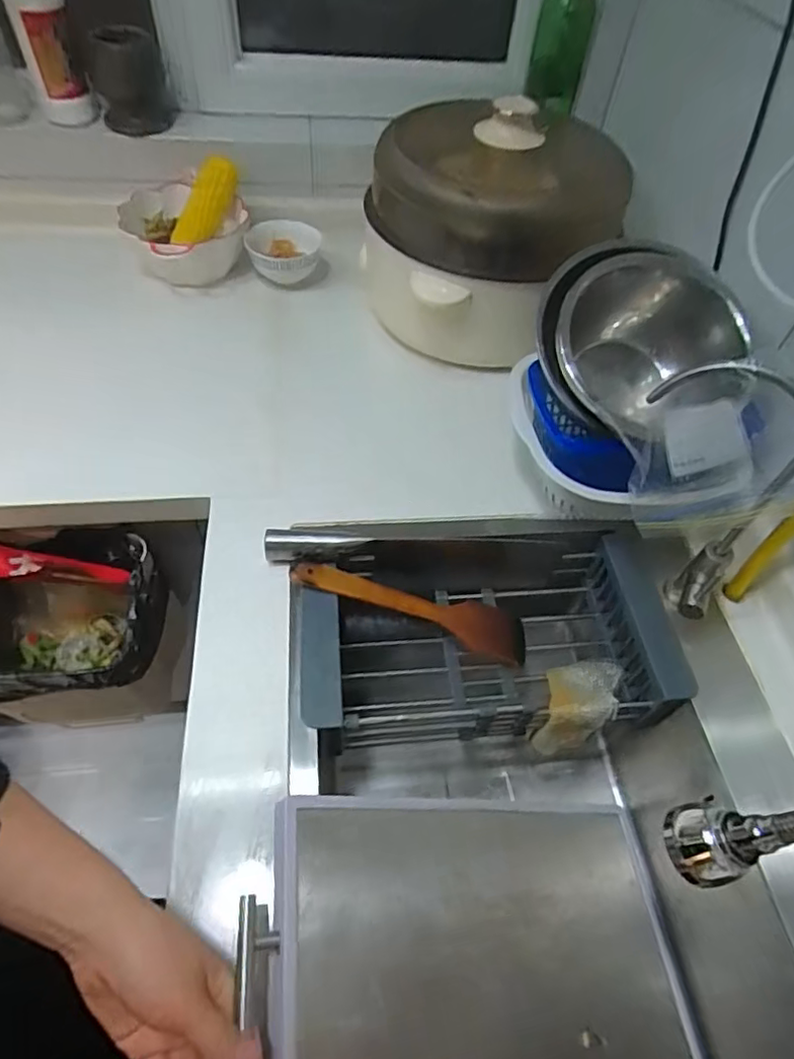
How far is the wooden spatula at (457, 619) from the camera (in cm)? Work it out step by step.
Endpoints: (296, 564), (525, 659)
Actual span ≈ 26.5 cm
Span in the image = √((525 - 296)² + (659 - 564)²) = 248 px
Focal length ≈ 580 px
Depth = focal length × actual span / span in the image = 580 × 26.5 / 248 = 62.0 cm
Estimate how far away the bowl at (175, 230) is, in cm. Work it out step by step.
Endpoints: (119, 227), (237, 171)
Actual span ≈ 19.0 cm
Span in the image = √((237 - 119)² + (227 - 171)²) = 131 px
Depth = focal length × actual span / span in the image = 580 × 19.0 / 131 = 84.1 cm
